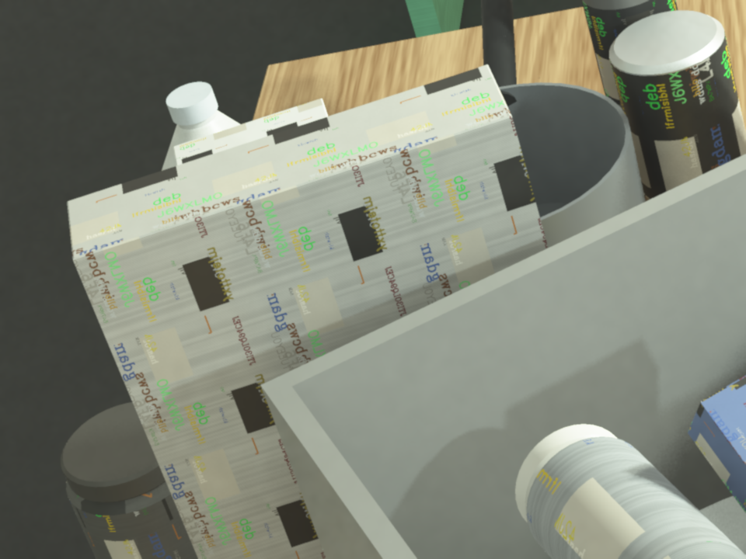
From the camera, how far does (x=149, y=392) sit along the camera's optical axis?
1125mm

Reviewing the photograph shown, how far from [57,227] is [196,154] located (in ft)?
7.017

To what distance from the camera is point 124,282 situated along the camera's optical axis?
1.090 metres

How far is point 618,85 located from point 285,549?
16.68 inches

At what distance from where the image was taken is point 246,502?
3.841 ft

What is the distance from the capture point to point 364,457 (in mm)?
1090

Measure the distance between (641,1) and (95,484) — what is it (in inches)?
19.73

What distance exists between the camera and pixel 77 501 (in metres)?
1.250

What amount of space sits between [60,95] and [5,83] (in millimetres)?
143

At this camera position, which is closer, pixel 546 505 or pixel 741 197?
pixel 546 505

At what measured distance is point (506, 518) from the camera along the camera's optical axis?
114.1 cm

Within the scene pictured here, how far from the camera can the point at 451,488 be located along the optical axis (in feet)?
3.672

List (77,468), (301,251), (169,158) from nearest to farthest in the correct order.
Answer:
(301,251) < (77,468) < (169,158)

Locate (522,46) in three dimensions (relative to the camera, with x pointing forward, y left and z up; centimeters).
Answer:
(171.5, -11.2, 17.5)

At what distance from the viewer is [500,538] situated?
114.5 centimetres

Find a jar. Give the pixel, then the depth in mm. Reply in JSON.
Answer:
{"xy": [609, 503], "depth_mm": 982}

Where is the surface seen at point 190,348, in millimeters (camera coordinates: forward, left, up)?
(1116, 89, -34)

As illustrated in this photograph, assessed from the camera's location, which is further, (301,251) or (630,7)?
(630,7)
